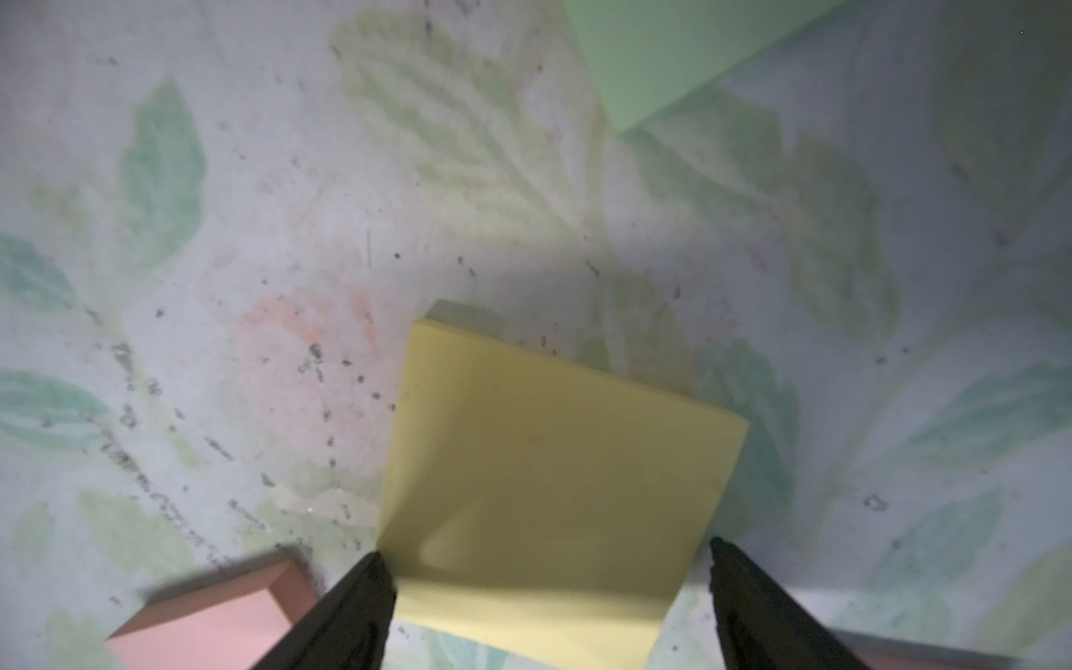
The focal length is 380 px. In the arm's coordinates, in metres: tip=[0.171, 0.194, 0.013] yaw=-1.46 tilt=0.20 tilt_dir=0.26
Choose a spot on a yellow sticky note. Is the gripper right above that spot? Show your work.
Yellow sticky note: pixel (556, 482)
Where the gripper would land: (544, 562)
Offset right in the picture ≈ 0.003 m
Offset up in the picture ≈ 0.024 m
Picture right, in the arm's axes = (cos(yaw), sin(yaw)) = (cos(-1.46), sin(-1.46)) = (0.111, -0.994)
Picture up, in the arm's axes = (-sin(yaw), cos(yaw)) = (0.994, 0.111)
Move = offset right × picture right + offset up × picture up = 0.003 × (0.111, -0.994) + 0.024 × (0.994, 0.111) = (0.024, 0.000) m
Goal = tip + move = (0.171, 0.194) + (0.024, 0.000) = (0.195, 0.194) m
Distance to move = √(0.024² + 0.000²) = 0.024 m
Lined up (within 0.02 m)? 0.024 ≥ 0.02, so no
